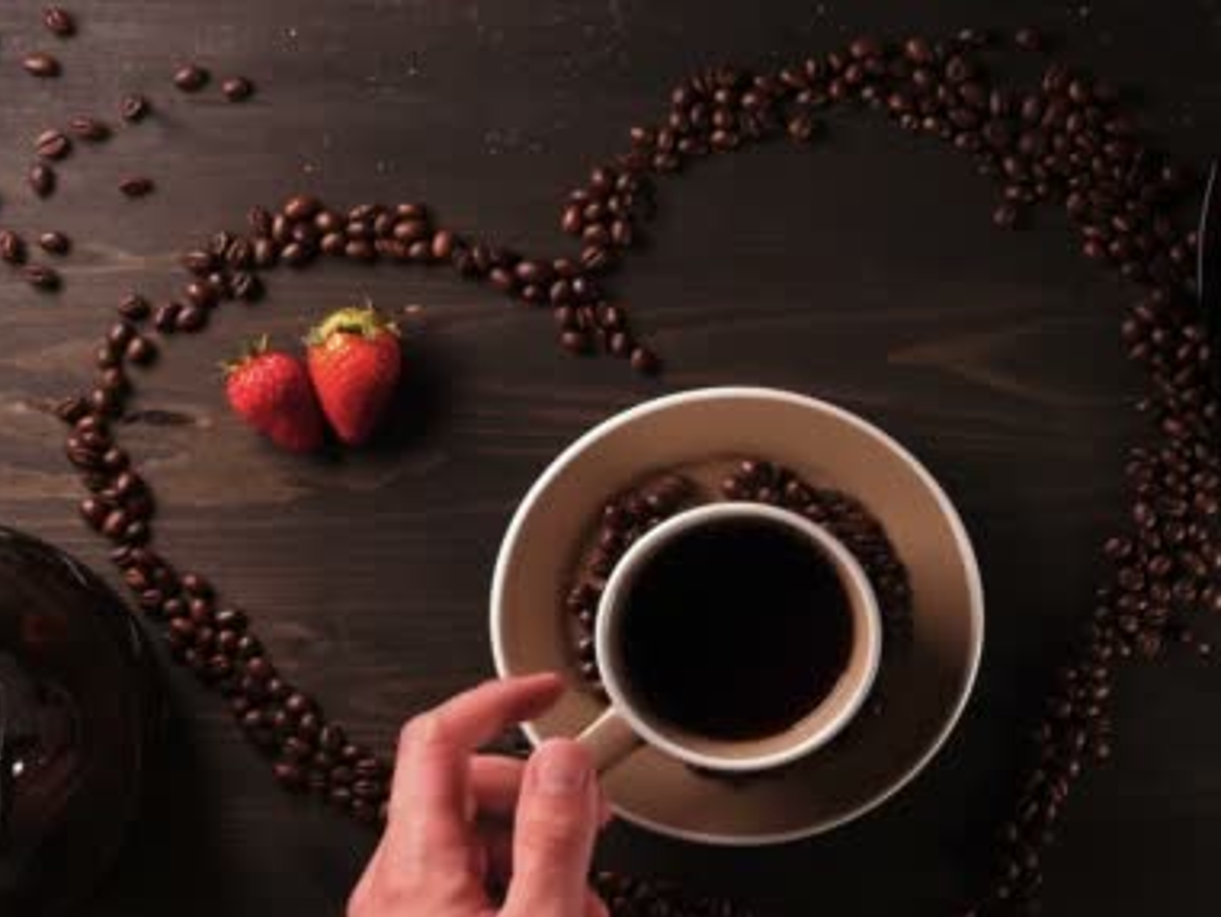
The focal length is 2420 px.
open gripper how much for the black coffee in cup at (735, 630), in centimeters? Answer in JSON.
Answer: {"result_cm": 7.3}
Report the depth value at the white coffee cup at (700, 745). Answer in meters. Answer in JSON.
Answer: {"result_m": 0.731}
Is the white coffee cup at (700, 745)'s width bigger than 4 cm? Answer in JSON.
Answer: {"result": true}
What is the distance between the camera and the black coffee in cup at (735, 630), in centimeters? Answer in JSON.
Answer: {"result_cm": 74.8}
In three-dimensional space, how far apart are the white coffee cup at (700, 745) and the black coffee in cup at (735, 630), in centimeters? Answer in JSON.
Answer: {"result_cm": 3.9}
